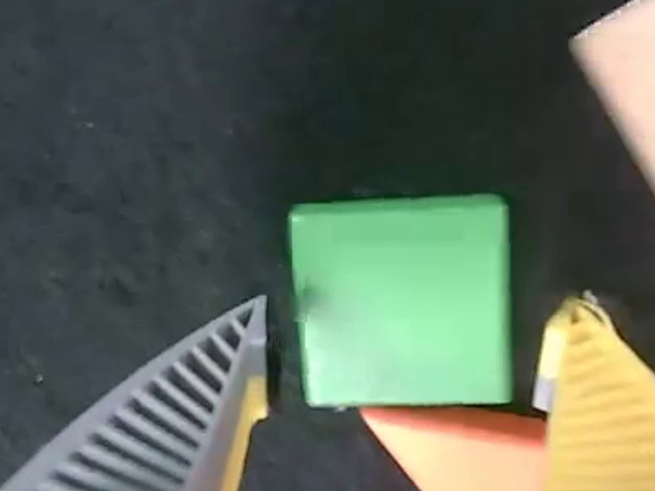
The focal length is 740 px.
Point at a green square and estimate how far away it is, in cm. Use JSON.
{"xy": [403, 281], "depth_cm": 12.0}
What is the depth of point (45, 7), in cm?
12.8
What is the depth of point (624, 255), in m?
0.126
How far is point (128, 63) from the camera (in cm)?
12.9
